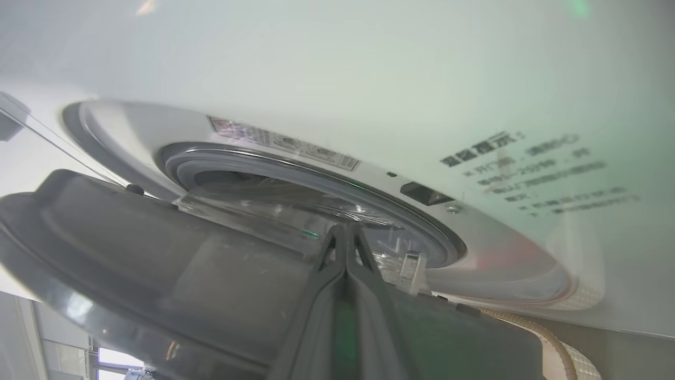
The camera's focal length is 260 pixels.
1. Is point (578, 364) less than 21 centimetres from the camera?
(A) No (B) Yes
A
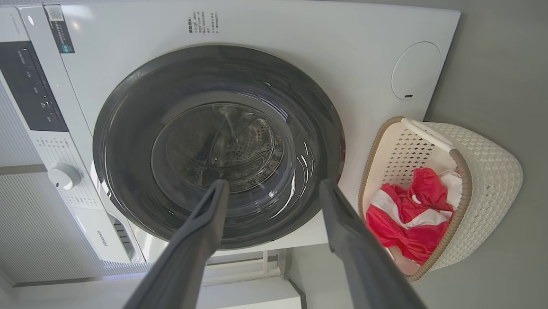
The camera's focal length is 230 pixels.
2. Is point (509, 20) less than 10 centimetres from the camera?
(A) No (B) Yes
A
